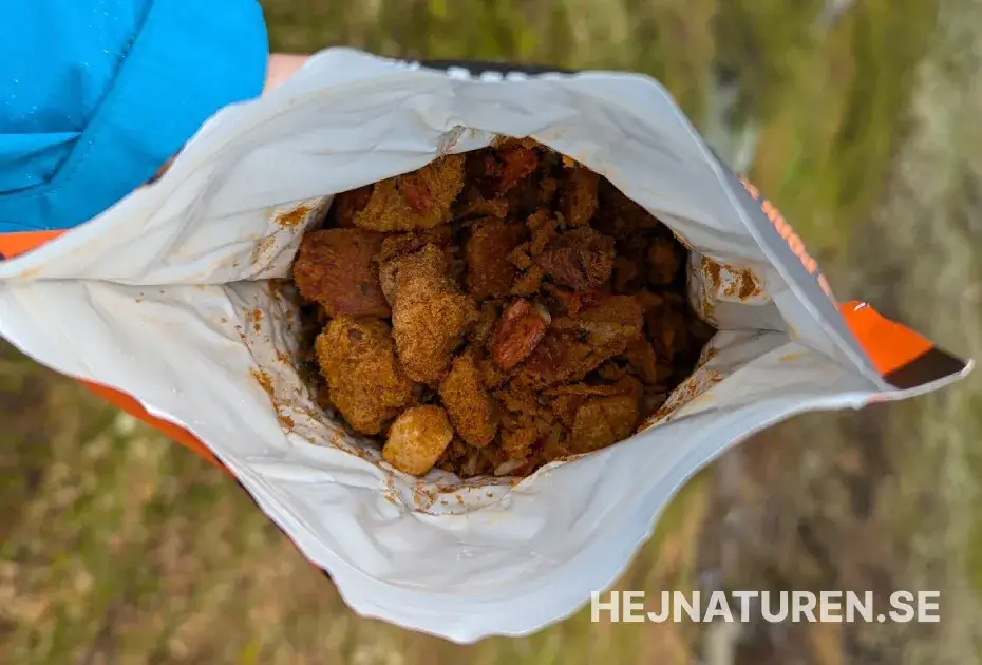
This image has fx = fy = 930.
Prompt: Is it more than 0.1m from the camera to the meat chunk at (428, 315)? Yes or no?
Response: Yes

